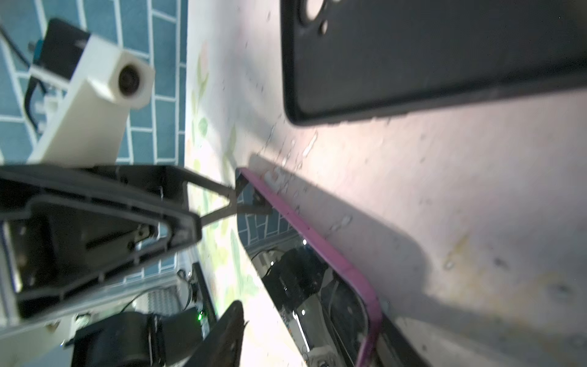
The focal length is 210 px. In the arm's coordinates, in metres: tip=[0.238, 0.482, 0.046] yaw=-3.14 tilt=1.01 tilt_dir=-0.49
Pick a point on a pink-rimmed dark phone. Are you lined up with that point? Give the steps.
Pink-rimmed dark phone: at (323, 294)
Where the gripper would land, going straight down: (325, 296)
Error right in the image ≈ -0.002 m
Error up in the image ≈ 0.000 m
Image right, in the arm's axes = (cos(yaw), sin(yaw)) = (cos(-3.14), sin(-3.14)) = (-1.000, -0.002)
Image up, in the arm's axes = (-sin(yaw), cos(yaw)) = (0.002, -1.000)
Move = error right × image right + error up × image up = -0.002 × (-1.000, -0.002) + 0.000 × (0.002, -1.000) = (0.002, 0.000) m
Target = tip + move = (0.238, 0.482) + (0.002, 0.000) = (0.240, 0.482) m
Length of the move = √(0.002² + 0.000²) = 0.002 m
Lined up (within 0.02 m)? 0.002 < 0.02, so yes
